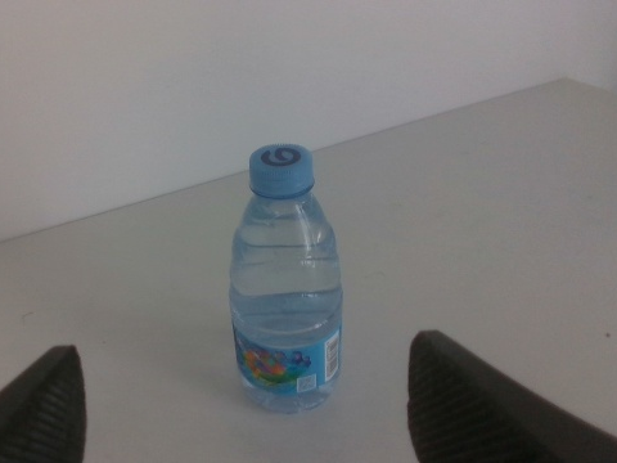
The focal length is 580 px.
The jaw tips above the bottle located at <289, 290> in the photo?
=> no
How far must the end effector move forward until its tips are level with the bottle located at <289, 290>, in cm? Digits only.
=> 17.2
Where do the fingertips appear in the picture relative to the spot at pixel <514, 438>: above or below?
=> above
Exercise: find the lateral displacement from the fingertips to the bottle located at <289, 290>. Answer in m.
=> 0.026 right
